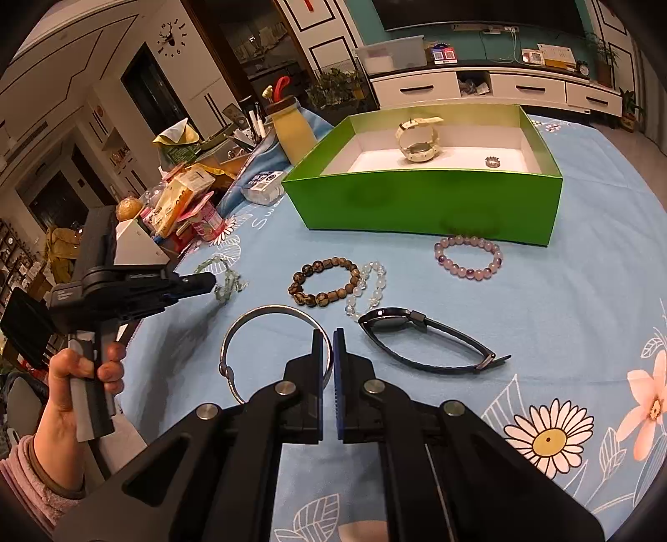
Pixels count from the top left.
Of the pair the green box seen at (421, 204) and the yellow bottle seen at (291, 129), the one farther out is the yellow bottle.
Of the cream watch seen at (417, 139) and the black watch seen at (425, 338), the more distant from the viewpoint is the cream watch.
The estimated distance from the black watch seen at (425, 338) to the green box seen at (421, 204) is 115 mm.
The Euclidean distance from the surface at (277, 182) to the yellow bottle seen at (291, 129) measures 125 mm.
